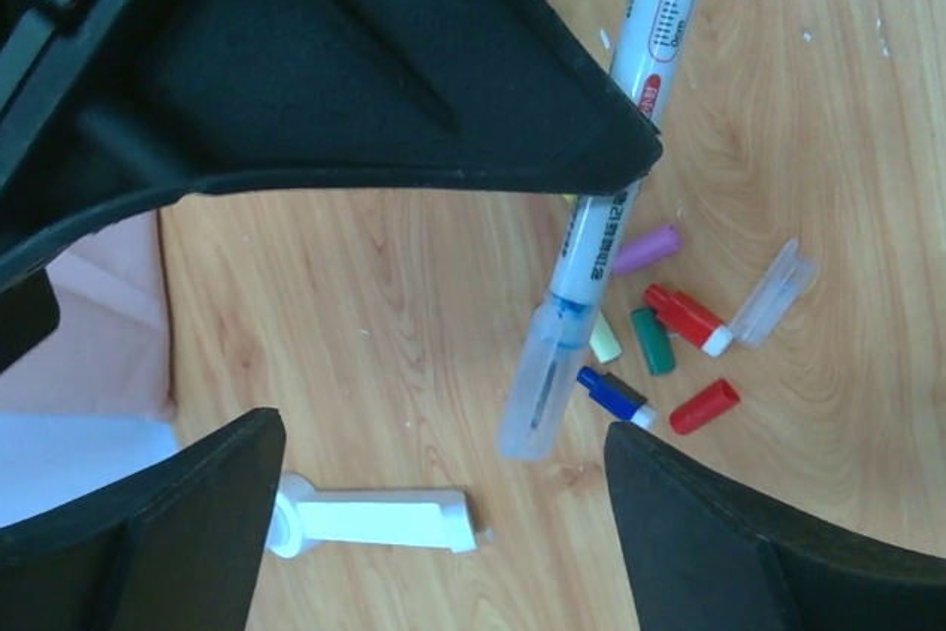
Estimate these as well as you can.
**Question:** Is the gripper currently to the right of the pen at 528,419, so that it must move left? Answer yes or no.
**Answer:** no

